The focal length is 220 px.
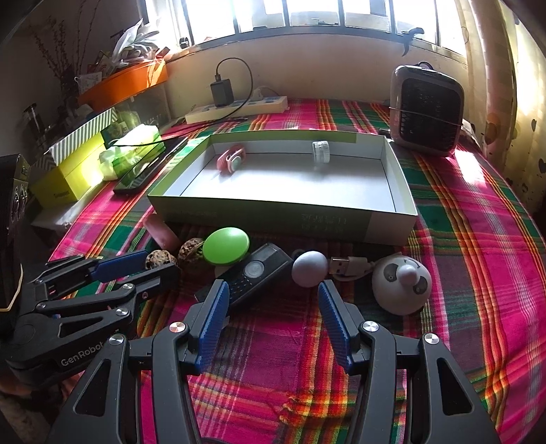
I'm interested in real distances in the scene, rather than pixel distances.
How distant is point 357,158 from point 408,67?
165 millimetres

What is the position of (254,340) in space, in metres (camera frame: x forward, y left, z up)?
(0.121, 0.012, -0.074)

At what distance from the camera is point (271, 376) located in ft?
0.338

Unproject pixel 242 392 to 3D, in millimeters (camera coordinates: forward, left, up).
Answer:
(97, 18, -99)

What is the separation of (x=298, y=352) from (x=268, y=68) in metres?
0.603

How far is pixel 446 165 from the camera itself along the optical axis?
0.784 ft

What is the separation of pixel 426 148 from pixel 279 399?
1.129ft

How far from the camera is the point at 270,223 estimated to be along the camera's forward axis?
0.174 meters

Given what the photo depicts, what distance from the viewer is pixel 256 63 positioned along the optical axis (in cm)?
46.4

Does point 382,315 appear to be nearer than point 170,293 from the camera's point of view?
Yes

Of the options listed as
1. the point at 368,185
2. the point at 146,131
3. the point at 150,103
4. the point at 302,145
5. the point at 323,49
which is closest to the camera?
the point at 368,185

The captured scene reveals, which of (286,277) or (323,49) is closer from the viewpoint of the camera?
(286,277)

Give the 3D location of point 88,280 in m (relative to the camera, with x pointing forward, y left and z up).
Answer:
(0.118, 0.144, -0.044)

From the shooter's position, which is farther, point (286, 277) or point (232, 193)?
point (232, 193)

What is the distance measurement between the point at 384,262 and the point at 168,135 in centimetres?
52.6

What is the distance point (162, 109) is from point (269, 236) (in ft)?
1.942

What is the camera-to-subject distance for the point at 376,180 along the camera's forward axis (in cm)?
21.8

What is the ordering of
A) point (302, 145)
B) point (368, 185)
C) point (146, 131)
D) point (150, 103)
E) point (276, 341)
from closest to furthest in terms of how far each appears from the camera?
point (276, 341), point (368, 185), point (302, 145), point (146, 131), point (150, 103)

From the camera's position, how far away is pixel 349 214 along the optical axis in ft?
0.475

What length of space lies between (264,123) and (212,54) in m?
0.328

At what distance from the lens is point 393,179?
195mm

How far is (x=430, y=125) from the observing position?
0.223 m

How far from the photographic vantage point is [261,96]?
18.05 inches
